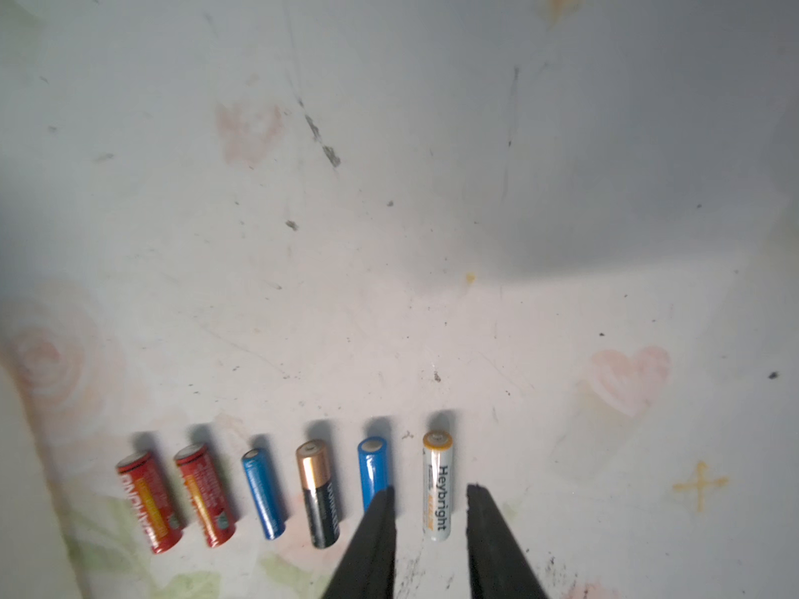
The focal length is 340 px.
<question>Please report the distance between the lens and the copper-and-black battery near column 313, row 452. Answer in millimetres. Just the number.</question>
<answer>158</answer>
<question>Is the tool tip left of the blue battery near column 256, row 458? Yes or no?</question>
<answer>no</answer>
<question>how much to nudge the hand left or right for the copper-and-black battery near column 313, row 452
Answer in millimetres. Just the number. Count right as positive.</question>
<answer>-51</answer>
